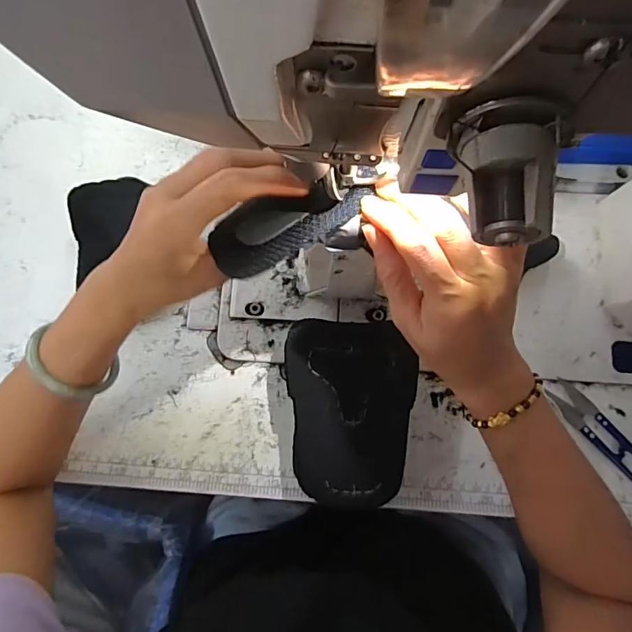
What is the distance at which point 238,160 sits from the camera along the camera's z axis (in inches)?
8.82

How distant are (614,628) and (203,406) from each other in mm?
340

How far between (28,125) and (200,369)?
0.341m

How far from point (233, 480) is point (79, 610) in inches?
11.99

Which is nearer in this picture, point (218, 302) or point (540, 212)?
point (540, 212)

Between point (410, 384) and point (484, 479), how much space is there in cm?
10.7

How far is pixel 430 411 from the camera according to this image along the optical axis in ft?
1.299

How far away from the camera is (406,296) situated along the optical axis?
24.8 cm

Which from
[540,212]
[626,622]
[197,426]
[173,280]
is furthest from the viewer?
[197,426]

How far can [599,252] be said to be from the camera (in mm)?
410

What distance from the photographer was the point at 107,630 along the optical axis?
514 millimetres

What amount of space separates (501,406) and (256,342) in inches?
8.59

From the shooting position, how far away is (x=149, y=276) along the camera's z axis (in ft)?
0.828

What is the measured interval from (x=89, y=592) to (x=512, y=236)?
2.152 feet

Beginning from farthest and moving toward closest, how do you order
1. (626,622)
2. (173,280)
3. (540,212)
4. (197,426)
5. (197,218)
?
(197,426) > (626,622) > (173,280) > (197,218) > (540,212)

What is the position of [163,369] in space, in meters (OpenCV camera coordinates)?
(-0.142, 0.049, 0.413)

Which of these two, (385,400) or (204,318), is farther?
(204,318)

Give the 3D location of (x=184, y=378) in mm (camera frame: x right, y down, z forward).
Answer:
(-121, 58, 410)

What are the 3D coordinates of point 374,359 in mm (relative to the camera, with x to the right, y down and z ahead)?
(46, 34, 348)

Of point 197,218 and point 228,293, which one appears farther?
point 228,293

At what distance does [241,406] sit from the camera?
1.318 feet

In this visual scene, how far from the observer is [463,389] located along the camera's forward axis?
0.273 m

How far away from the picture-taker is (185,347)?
1.374 feet
